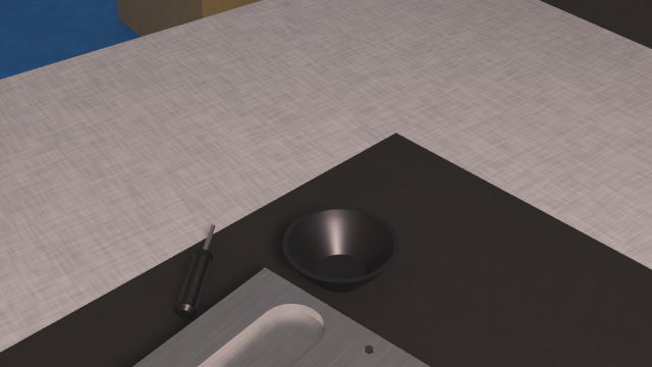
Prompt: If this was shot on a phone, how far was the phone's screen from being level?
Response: Roughly 54 degrees.

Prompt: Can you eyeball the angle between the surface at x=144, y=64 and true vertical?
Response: Roughly 90 degrees.

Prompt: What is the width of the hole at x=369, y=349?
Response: Roughly 0.3 inches.

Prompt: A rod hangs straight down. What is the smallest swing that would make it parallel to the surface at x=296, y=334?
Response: Roughly 90 degrees.

